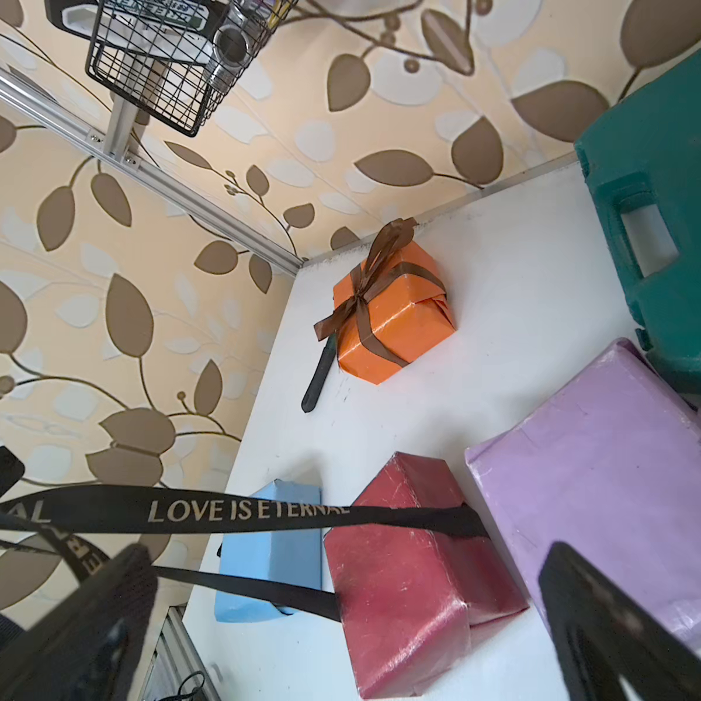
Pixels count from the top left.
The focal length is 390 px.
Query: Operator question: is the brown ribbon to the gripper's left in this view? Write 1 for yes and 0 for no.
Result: 0
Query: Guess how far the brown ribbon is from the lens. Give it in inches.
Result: About 19.9 inches.
